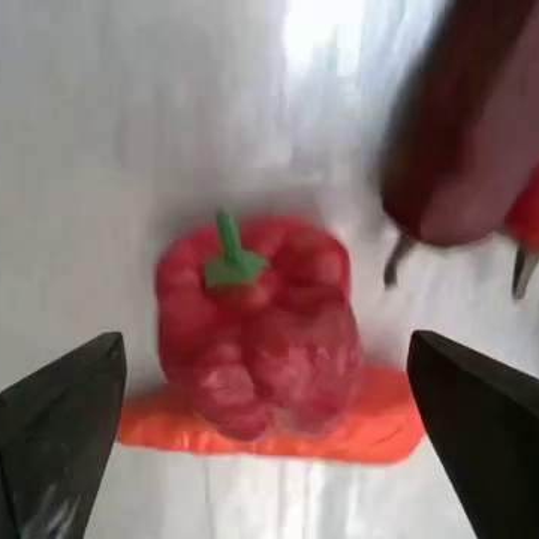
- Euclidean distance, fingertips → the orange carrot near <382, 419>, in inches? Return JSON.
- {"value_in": 4}
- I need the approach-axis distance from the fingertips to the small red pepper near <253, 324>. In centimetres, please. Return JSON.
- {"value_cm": 3}
